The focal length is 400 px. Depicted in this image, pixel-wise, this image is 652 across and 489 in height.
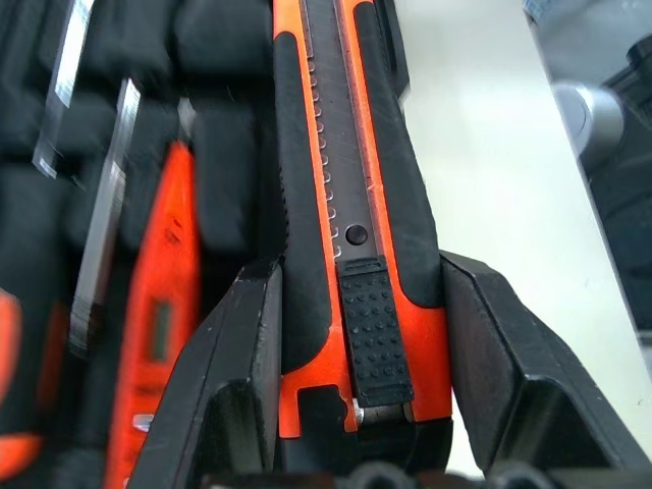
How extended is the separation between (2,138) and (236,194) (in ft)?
0.249

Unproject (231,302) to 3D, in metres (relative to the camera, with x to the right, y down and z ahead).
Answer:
(-0.019, 0.011, 0.079)

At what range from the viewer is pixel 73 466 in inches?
3.91

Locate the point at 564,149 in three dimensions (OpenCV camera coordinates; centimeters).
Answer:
(10.6, -4.3, 17.7)

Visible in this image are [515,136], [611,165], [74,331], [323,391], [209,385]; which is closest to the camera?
[209,385]

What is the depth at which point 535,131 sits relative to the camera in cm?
17.9

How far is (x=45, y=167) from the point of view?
0.123m

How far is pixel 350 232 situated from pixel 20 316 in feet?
0.290

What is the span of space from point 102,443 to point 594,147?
36.4cm

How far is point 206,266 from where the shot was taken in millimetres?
121

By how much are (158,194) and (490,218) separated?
0.123 meters

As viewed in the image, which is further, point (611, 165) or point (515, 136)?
point (611, 165)

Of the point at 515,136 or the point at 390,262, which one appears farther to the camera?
the point at 515,136

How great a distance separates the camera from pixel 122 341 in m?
0.112

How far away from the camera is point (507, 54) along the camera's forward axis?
194 millimetres

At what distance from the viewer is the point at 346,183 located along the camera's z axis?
10.8 centimetres

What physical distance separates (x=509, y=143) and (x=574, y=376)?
0.138 meters

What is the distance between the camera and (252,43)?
146mm

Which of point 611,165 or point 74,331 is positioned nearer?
point 74,331

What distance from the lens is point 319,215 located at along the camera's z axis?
10.3 centimetres

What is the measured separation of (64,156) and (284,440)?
0.110m

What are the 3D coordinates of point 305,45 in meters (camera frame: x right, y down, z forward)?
(-0.007, -0.064, 0.127)

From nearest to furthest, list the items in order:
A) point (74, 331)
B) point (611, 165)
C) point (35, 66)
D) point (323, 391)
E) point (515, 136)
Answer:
point (323, 391), point (74, 331), point (35, 66), point (515, 136), point (611, 165)
